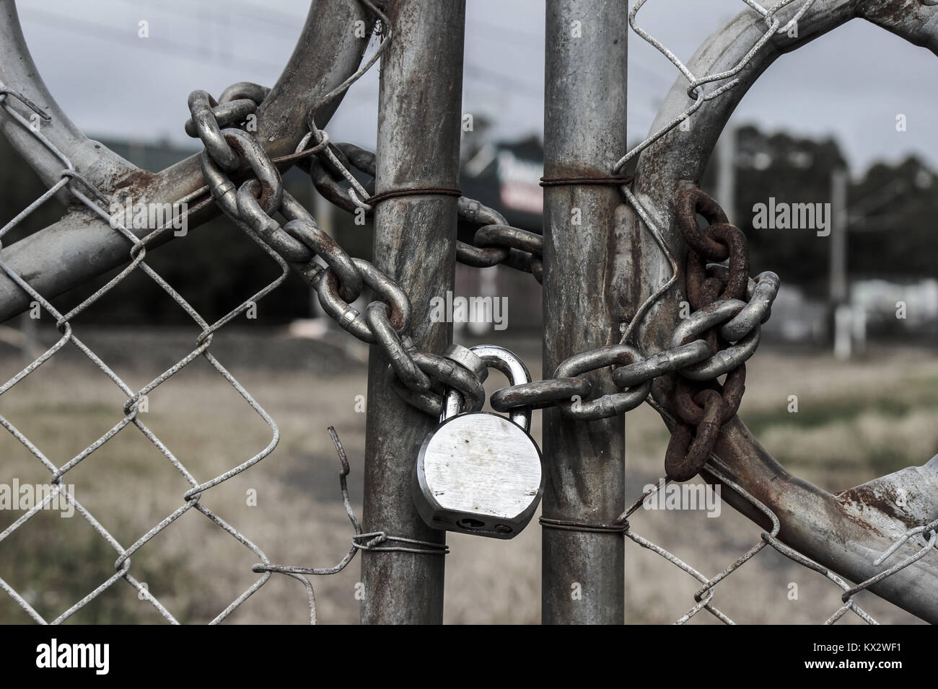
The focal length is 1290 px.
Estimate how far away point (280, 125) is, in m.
0.737
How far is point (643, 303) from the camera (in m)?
0.717
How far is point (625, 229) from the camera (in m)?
0.723
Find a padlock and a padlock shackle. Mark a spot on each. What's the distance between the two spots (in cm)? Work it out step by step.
Padlock: pixel (480, 459), depth ≈ 67.2 cm
Padlock shackle: pixel (505, 367), depth ≈ 70.8 cm
Difference in the image plane ≈ 4.9 cm
Depth difference = 70.8 − 67.2 = 3.6 cm
Total distance = √(difference in the image plane² + depth difference²) = √(4.9² + 3.6²) = 6.1 cm
